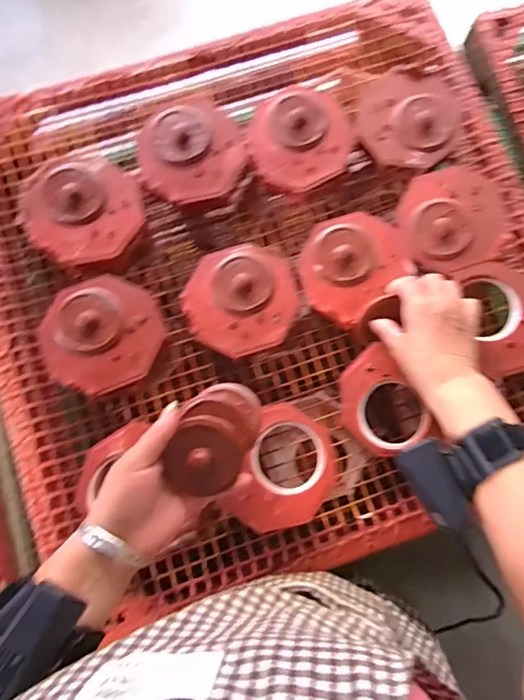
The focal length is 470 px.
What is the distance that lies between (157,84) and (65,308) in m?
0.29

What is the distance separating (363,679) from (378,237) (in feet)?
1.30

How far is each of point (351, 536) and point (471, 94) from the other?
530 mm

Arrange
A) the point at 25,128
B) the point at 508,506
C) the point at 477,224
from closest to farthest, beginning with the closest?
the point at 508,506 → the point at 477,224 → the point at 25,128

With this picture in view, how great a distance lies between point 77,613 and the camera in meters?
0.32

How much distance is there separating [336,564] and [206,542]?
0.14m

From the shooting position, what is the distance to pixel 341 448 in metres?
0.51

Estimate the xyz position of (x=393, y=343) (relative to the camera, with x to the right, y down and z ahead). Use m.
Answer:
(0.128, -0.007, 0.438)

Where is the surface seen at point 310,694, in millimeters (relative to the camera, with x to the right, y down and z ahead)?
(23, 156, 211)

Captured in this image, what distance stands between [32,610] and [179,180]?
16.28 inches

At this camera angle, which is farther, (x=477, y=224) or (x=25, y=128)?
(x=25, y=128)

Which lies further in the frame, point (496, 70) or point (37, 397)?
point (496, 70)

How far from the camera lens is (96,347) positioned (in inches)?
19.17

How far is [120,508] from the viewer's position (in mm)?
360

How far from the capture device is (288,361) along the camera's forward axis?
1.733 ft

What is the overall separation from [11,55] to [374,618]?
1901 millimetres

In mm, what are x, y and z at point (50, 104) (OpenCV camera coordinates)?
(-241, -285, 567)

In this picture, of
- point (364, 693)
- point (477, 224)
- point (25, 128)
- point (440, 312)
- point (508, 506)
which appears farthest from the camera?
point (25, 128)

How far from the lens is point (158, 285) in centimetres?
55.2

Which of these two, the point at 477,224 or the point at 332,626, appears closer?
the point at 332,626

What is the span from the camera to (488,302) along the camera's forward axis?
19.64 inches

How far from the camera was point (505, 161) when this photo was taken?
0.53 meters

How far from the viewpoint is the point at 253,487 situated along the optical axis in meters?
0.45
